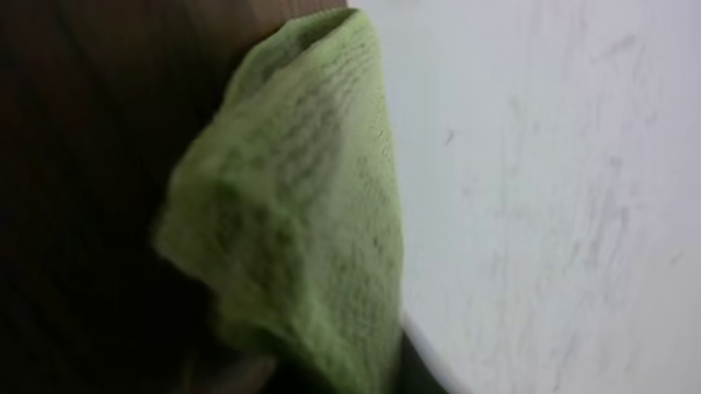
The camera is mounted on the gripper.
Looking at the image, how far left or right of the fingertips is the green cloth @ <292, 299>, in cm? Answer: Left 1.2 cm
